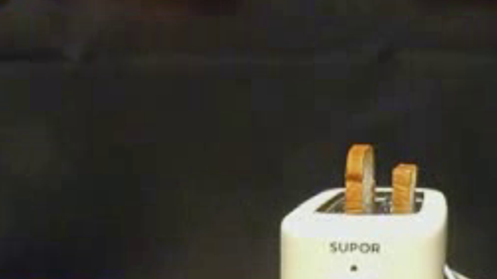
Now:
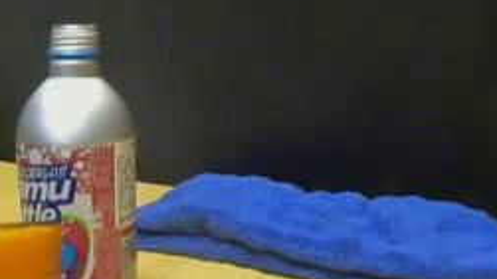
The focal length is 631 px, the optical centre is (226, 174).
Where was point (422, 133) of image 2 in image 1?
[55, 235]
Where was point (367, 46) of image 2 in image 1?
[3, 171]
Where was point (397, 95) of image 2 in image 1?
[30, 208]
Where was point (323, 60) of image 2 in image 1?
out of view
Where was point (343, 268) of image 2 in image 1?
out of view
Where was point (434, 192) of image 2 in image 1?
out of view
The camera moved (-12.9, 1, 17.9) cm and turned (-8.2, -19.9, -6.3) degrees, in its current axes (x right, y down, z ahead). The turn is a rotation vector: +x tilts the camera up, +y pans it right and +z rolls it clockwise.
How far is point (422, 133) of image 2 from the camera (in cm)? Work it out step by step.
Same point in image 1: (55, 235)
Lens distortion: too large to triangulate
Depth by eye ~ 56.6 cm
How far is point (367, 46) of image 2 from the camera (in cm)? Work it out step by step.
Same point in image 1: (3, 171)
Lens distortion: too large to triangulate
Depth by eye ~ 56.1 cm
